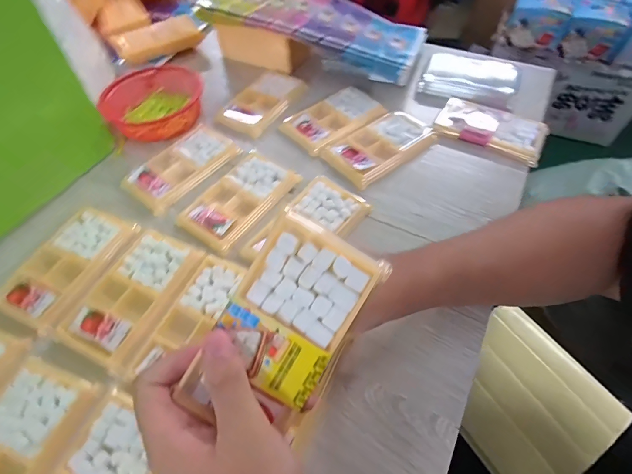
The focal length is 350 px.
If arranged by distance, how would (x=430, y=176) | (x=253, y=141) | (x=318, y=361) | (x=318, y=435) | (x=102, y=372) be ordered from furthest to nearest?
(x=253, y=141)
(x=430, y=176)
(x=102, y=372)
(x=318, y=435)
(x=318, y=361)

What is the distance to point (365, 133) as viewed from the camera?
0.46m

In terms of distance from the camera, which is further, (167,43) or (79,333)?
(167,43)

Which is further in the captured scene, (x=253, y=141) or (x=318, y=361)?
(x=253, y=141)

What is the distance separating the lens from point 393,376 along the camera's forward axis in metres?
0.30

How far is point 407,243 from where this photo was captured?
0.37m

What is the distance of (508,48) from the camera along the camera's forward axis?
48.81 inches

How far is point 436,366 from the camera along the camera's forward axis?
0.30 m

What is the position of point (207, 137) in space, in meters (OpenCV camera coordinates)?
(-0.144, -0.132, 0.465)

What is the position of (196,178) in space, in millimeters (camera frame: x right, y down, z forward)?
(-146, -72, 428)

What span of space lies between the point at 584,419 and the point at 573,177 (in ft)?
1.76

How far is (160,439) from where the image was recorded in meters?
0.18

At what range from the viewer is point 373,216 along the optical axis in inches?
15.26

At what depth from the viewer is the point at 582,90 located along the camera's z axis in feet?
3.94

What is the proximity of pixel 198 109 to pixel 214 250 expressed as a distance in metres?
0.25

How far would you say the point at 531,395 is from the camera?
15.43 inches

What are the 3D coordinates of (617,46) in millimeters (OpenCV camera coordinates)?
(944, -597, 1096)

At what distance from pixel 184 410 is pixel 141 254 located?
0.700 ft

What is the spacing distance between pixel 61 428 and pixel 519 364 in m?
0.46

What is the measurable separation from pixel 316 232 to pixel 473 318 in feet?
0.65

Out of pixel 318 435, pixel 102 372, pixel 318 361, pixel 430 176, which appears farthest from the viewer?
pixel 430 176

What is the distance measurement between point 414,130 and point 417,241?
0.17m

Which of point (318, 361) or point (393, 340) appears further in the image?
point (393, 340)
